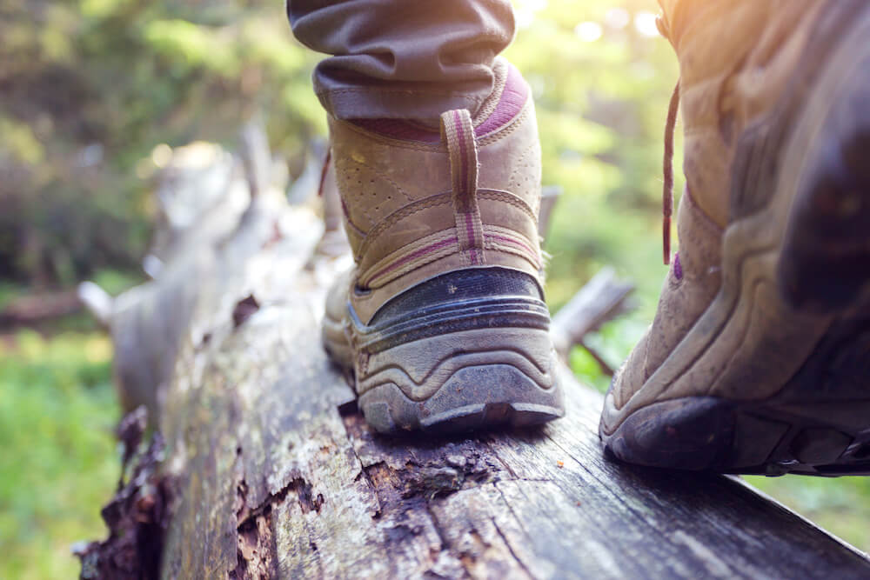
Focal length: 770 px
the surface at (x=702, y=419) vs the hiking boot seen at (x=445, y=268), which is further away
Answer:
The hiking boot seen at (x=445, y=268)
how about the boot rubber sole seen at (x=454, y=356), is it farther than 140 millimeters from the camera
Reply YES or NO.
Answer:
YES
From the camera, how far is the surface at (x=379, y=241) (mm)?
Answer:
Approx. 347 millimeters
